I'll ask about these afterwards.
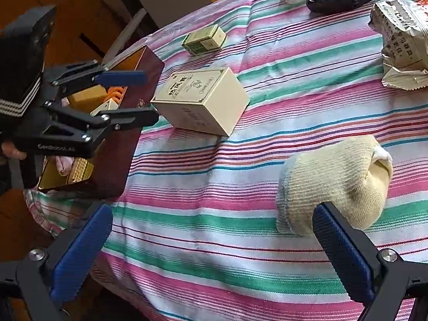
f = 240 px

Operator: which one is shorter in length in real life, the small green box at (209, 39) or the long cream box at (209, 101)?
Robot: the small green box
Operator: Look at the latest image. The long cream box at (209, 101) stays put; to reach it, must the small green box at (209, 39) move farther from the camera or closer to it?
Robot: closer
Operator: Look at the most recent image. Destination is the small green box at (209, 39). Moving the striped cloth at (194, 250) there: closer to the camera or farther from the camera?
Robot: farther
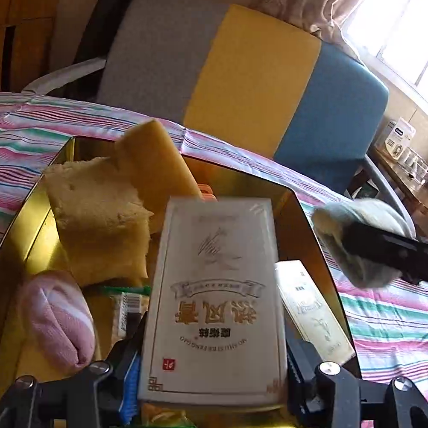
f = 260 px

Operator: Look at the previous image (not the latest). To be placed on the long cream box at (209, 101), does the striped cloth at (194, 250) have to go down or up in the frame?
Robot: up
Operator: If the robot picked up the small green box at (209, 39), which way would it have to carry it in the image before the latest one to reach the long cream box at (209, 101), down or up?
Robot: down
